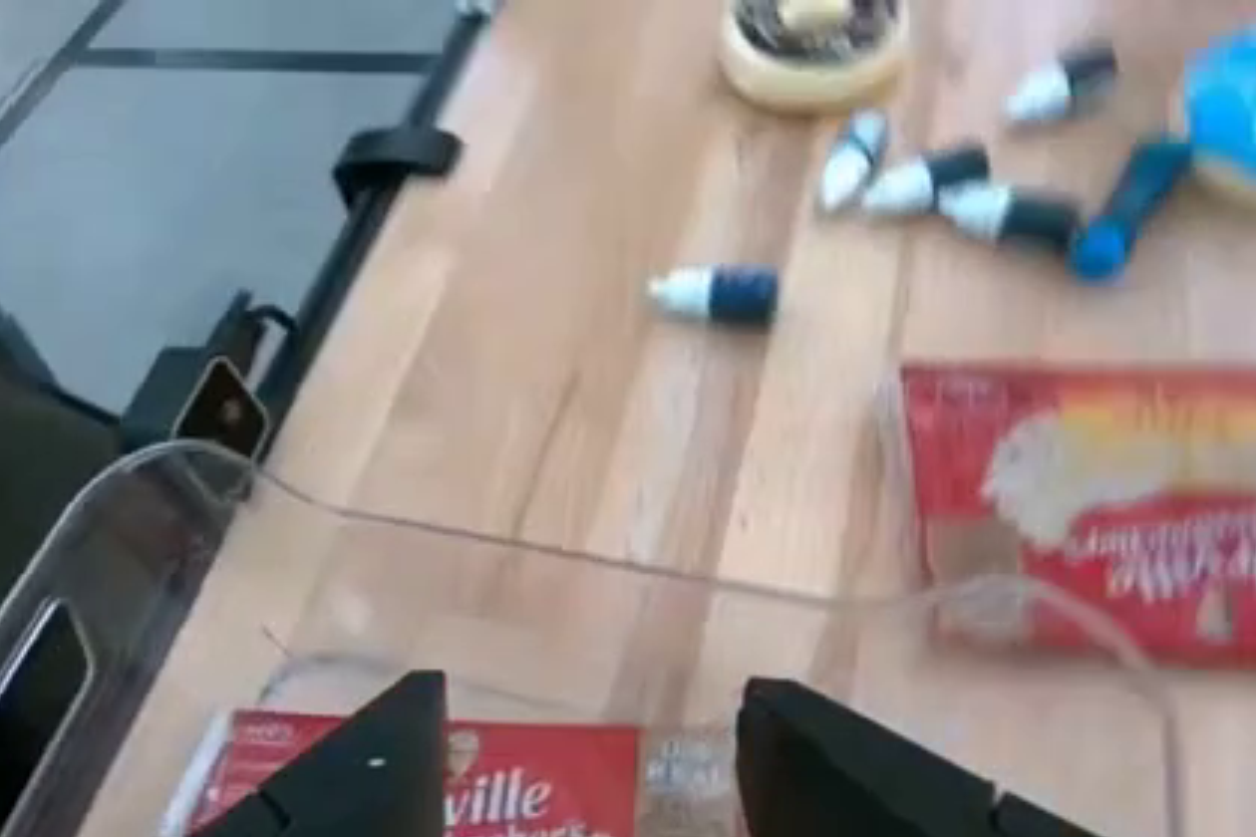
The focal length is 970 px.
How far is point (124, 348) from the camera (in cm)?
170.1
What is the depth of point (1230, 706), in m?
0.272
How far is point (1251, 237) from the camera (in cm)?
35.3
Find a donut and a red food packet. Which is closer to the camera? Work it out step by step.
Donut: pixel (811, 55), depth ≈ 41.7 cm
Red food packet: pixel (1218, 497), depth ≈ 29.1 cm
Depths: 29.1 < 41.7
Answer: red food packet
